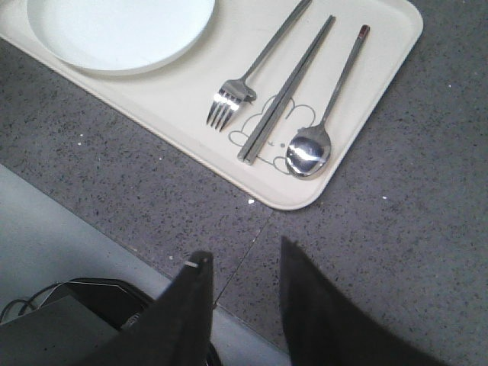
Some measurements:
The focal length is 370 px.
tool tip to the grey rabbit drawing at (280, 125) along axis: 9.5 in
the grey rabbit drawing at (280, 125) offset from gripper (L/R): right by 1.2 in
